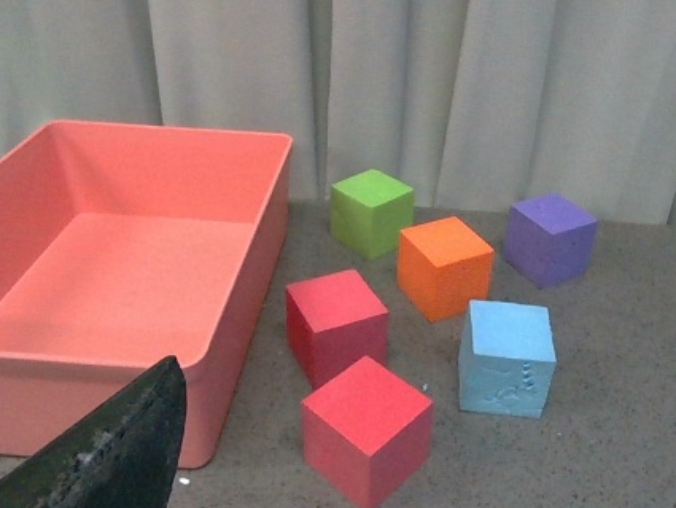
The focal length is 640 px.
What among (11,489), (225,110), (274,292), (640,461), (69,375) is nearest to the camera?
(11,489)

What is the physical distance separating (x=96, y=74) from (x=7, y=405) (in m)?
0.408

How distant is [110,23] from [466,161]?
392 millimetres

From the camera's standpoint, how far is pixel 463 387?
45.6 cm

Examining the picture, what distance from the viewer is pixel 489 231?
2.231ft

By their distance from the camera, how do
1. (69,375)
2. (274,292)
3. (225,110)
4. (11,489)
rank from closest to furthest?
(11,489) < (69,375) < (274,292) < (225,110)

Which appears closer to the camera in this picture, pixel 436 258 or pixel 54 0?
pixel 436 258

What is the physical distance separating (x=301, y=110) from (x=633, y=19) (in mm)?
341

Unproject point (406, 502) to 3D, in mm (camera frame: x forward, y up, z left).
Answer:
(396, -157, -43)

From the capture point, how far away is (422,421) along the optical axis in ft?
1.287

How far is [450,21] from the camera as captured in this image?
62.9 centimetres

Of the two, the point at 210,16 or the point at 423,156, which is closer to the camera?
the point at 210,16

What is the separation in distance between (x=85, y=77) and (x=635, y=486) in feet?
2.086

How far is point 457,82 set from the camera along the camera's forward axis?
63.2 cm

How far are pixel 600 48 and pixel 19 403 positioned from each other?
57.7 cm

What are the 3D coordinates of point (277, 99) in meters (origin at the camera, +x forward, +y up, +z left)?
(0.677, 0.162, 0.062)

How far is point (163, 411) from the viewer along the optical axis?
0.090 metres

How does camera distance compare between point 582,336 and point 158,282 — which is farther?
point 158,282

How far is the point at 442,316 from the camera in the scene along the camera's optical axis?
1.796ft

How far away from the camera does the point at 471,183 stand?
69.8 cm

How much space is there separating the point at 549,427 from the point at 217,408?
23.5 centimetres

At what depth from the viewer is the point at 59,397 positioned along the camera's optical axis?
0.381m

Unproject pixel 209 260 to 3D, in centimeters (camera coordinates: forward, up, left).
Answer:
(62.4, -0.6, 12.3)
